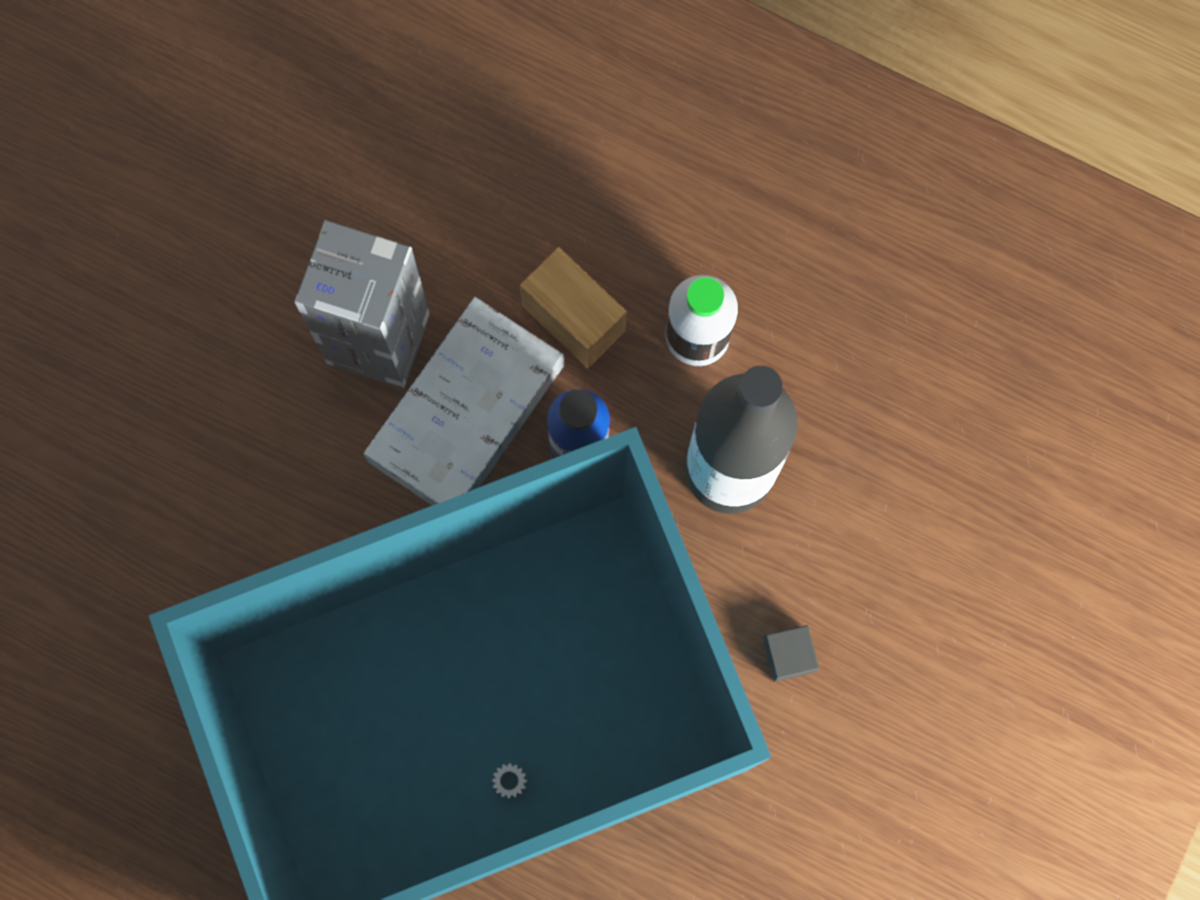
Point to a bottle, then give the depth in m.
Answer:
[576, 421], 1.548 m

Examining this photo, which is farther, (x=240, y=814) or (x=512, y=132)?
(x=512, y=132)

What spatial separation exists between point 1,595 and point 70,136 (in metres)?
0.407

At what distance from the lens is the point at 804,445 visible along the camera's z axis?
66.08 inches

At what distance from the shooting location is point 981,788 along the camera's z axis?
1.621 meters

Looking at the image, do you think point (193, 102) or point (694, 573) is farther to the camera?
point (193, 102)

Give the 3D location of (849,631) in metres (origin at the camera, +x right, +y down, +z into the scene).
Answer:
(0.209, 0.152, 1.646)

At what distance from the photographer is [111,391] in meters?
1.683

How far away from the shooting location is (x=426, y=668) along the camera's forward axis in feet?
5.360

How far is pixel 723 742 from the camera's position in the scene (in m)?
1.611

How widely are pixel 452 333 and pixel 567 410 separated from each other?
15.9cm

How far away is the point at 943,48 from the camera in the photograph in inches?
94.62

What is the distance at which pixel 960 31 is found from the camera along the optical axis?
2.408 meters

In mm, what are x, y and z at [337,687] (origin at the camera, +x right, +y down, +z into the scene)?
(-217, 197, 1630)

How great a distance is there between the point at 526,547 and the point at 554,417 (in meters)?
0.136

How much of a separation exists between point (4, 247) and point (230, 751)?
0.517 meters

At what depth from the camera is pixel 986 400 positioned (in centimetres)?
168.8

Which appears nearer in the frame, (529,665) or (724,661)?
(724,661)
